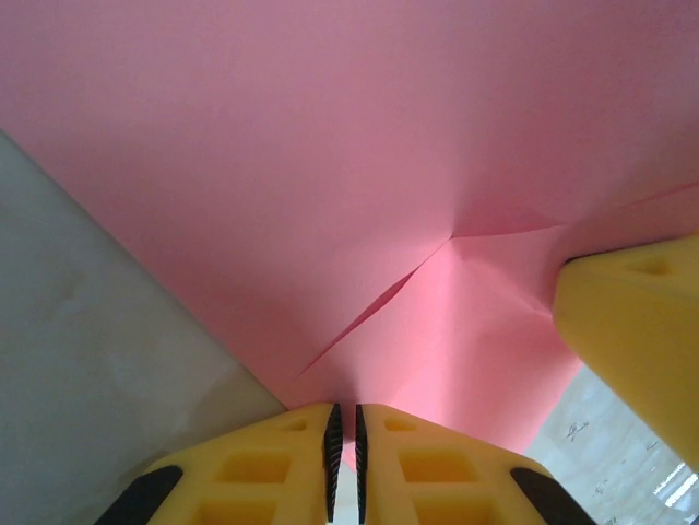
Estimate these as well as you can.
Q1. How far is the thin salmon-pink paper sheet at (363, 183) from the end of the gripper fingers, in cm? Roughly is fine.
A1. 5 cm, roughly.

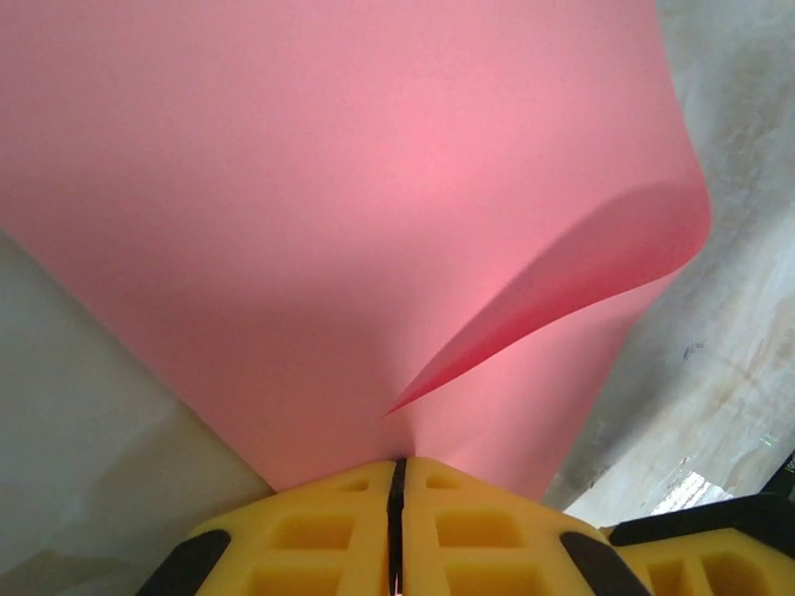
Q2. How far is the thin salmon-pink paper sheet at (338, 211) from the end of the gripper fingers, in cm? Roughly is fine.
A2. 5 cm, roughly.

